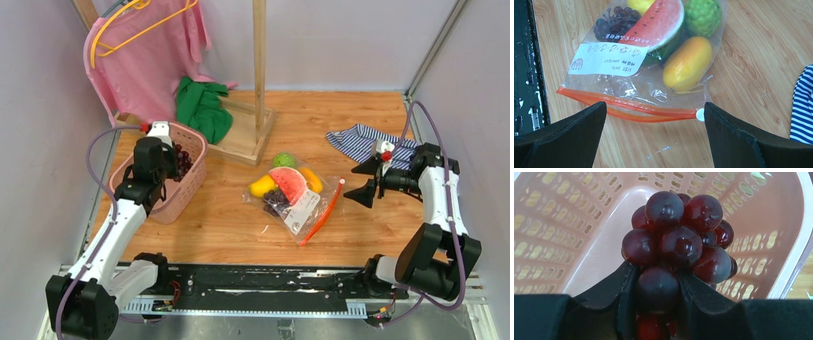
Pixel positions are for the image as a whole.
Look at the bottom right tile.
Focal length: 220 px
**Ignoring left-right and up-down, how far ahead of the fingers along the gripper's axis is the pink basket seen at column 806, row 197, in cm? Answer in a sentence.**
Only counting the approach direction, the pink basket seen at column 806, row 197 is forward of the fingertip plane by 2.6cm.

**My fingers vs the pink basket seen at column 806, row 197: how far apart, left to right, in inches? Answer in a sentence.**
Centering the tool tip on the pink basket seen at column 806, row 197 calls for a sideways translation of 3.7in to the right.

